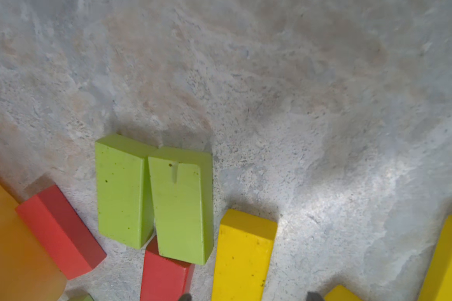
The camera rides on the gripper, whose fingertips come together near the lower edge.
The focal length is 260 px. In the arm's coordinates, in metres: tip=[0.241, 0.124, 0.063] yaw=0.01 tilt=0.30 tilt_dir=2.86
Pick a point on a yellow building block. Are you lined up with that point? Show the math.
Yellow building block: at (246, 232)
Spot straight below the gripper: (281, 212)
Gap right in the image ≈ -0.015 m
Gap up in the image ≈ -0.005 m
Image right, in the arm's axes = (cos(yaw), sin(yaw)) = (cos(0.01), sin(0.01)) = (1.000, 0.010)
Image up, in the arm's axes = (-sin(yaw), cos(yaw)) = (-0.010, 1.000)
Move = gap right * image right + gap up * image up = -0.015 * (1.000, 0.010) + (-0.005) * (-0.010, 1.000) = (-0.015, -0.005) m
Target = tip + move = (0.241, 0.124) + (-0.015, -0.005) = (0.226, 0.119) m
Distance to move = sqrt((-0.015)^2 + (-0.005)^2) = 0.016 m
Lined up (within 0.02 m)? 0.016 < 0.02, so yes
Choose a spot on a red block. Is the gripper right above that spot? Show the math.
Red block: at (47, 212)
Spot straight below the gripper: (281, 212)
Gap right in the image ≈ -0.151 m
Gap up in the image ≈ -0.016 m
Image right, in the arm's axes = (cos(yaw), sin(yaw)) = (cos(0.01), sin(0.01)) = (1.000, 0.010)
Image up, in the arm's axes = (-sin(yaw), cos(yaw)) = (-0.010, 1.000)
Move = gap right * image right + gap up * image up = -0.151 * (1.000, 0.010) + (-0.016) * (-0.010, 1.000) = (-0.151, -0.018) m
Target = tip + move = (0.241, 0.124) + (-0.151, -0.018) = (0.090, 0.106) m
Distance to move = sqrt((-0.151)^2 + (-0.018)^2) = 0.152 m
Lined up (within 0.02 m)? 0.152 >= 0.02, so no
